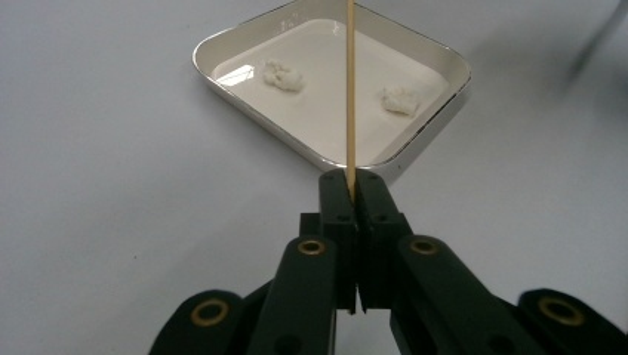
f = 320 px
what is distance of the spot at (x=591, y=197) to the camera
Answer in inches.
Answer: 7.4 inches
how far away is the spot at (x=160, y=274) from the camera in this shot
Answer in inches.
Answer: 5.5 inches
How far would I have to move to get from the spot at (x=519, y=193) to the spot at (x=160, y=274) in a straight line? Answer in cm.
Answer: 19.3 centimeters
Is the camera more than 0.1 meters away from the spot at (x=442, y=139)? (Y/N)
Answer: Y
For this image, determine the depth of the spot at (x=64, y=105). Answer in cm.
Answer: 19.3 centimeters
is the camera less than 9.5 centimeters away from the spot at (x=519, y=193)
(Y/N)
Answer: N
